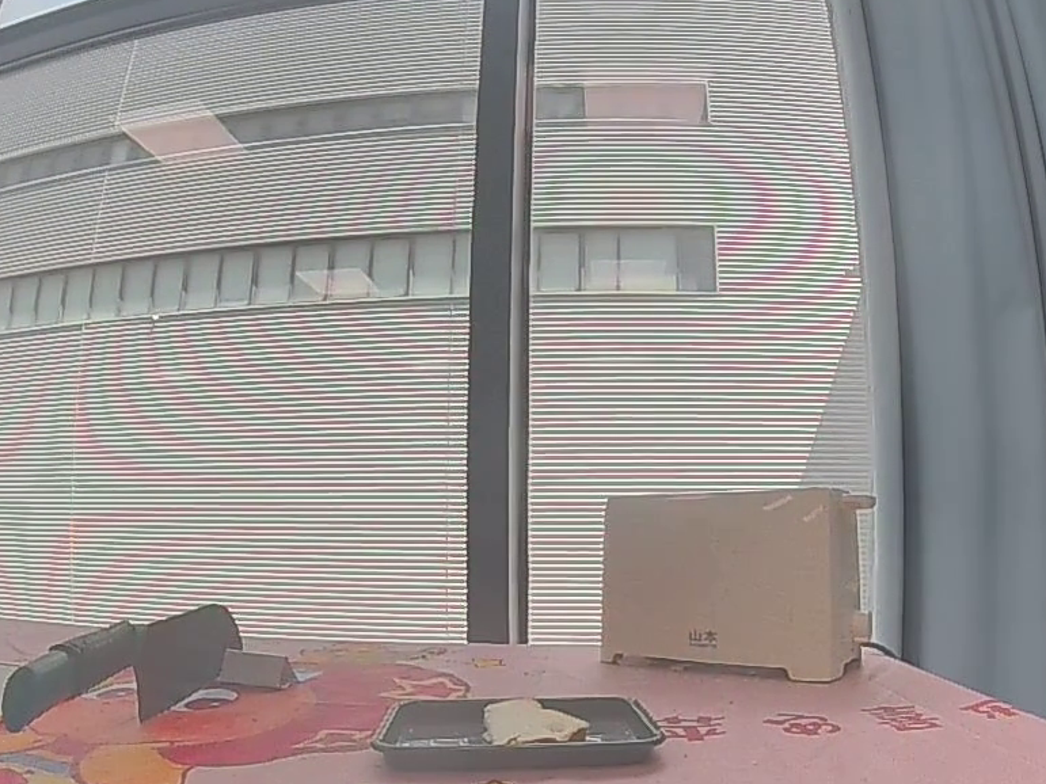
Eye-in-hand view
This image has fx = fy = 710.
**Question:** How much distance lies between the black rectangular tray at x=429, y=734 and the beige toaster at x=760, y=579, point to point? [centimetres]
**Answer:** 31

